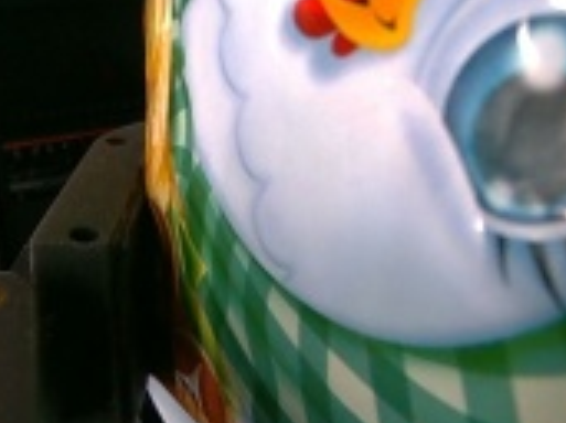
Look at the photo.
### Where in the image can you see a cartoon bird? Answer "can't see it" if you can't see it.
<511, 117>

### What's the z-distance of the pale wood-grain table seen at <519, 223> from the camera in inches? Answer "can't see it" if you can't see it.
can't see it

